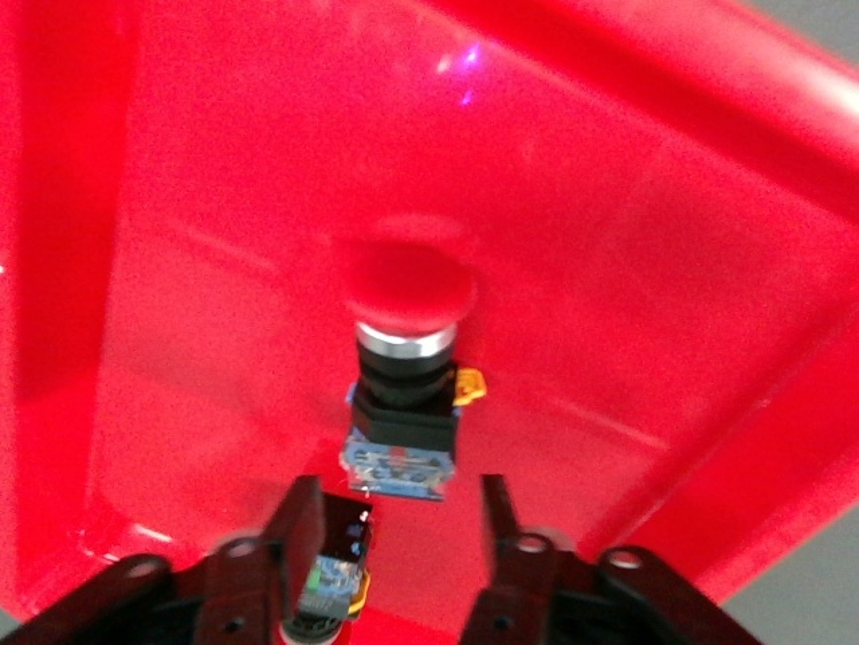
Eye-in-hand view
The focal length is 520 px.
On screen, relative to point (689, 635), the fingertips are higher.
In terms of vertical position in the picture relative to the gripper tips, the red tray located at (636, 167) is further up.
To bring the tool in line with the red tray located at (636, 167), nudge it right.
